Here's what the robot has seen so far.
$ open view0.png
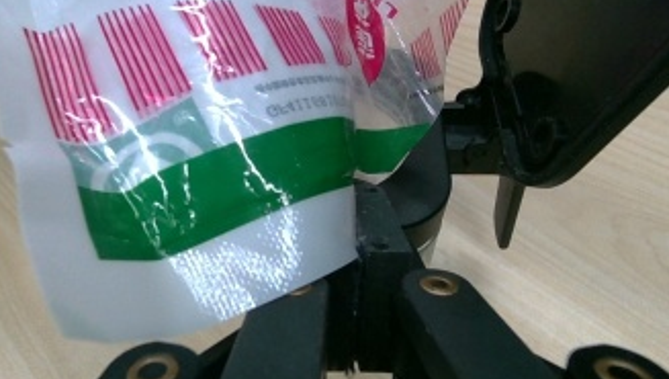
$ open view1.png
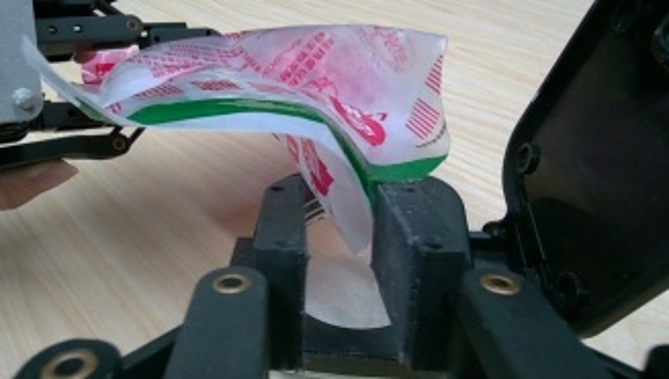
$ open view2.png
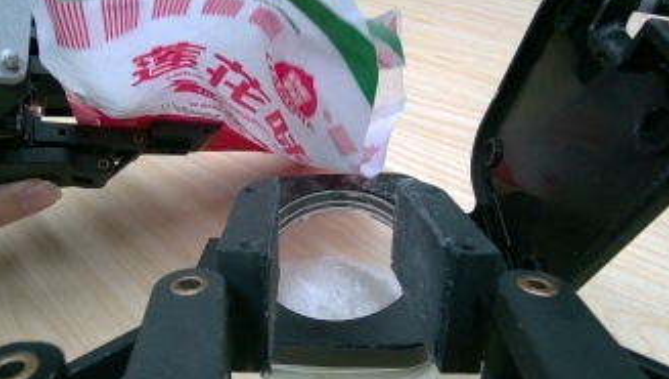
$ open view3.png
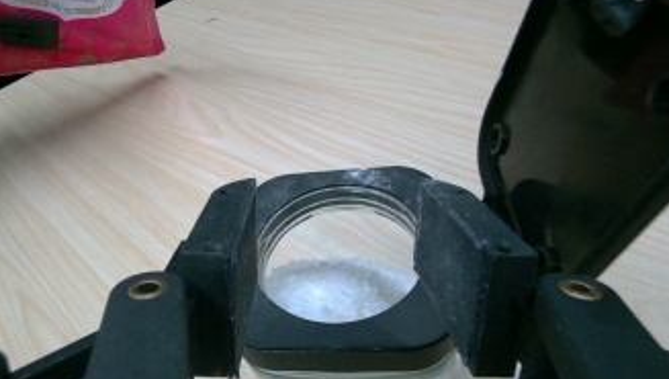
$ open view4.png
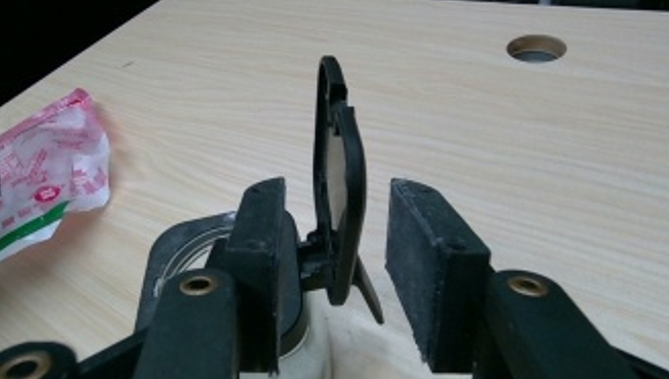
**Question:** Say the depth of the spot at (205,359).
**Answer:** Roughly 54 mm.

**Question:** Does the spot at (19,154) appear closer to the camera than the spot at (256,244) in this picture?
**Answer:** Nope.

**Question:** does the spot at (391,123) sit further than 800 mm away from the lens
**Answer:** Nope.

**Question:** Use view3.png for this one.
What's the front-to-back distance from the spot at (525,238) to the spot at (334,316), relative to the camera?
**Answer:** Roughly 23 mm.

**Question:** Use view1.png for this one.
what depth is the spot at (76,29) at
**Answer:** Roughly 185 mm.

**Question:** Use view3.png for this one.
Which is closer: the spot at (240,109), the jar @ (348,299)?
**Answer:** The jar @ (348,299).

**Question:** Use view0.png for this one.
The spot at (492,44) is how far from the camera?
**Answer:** Roughly 133 mm.

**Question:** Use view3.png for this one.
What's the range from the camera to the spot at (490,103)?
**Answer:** Roughly 150 mm.

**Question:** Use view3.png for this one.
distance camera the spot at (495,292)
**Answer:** Roughly 75 mm.

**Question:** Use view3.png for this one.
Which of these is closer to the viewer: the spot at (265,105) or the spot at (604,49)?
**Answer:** The spot at (604,49).

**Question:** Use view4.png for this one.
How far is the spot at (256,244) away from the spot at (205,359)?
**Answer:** Roughly 24 mm.

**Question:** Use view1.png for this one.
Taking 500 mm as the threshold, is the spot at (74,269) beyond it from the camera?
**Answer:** Nope.

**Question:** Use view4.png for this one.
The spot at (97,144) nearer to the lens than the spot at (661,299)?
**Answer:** Nope.

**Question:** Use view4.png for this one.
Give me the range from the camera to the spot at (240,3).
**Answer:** Roughly 606 mm.

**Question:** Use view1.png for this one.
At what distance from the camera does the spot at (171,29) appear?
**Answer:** Roughly 213 mm.

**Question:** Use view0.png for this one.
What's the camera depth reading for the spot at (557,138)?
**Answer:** Roughly 94 mm.

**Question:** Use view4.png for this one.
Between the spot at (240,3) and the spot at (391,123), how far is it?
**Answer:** Roughly 356 mm.

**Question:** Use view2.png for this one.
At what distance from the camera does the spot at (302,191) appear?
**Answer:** Roughly 175 mm.

